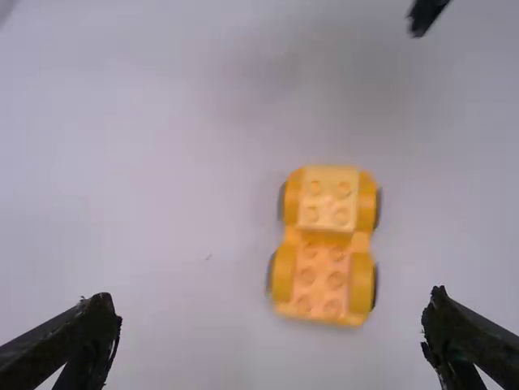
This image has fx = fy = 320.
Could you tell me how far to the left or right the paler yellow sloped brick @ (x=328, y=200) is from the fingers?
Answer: Right by 1.4 inches
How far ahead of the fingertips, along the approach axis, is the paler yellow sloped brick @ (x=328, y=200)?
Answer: Approx. 3.8 inches
